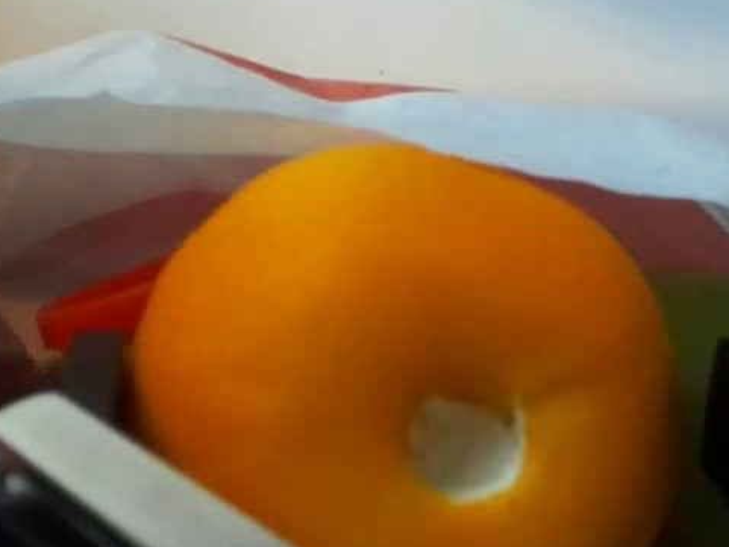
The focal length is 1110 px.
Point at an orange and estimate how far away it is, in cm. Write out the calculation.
Location: (359, 318)
Opposite edges: (203, 224), (659, 523)
Size in the image = √((659 - 203)² + (523 - 224)²) = 545 px
True size ≈ 7.0 cm
Distance from the camera = focal length · true size / size in the image = 1110 · 7.0 / 545 = 14.3 cm
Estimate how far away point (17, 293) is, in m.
0.235
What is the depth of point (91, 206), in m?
0.224
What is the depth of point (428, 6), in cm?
23.8
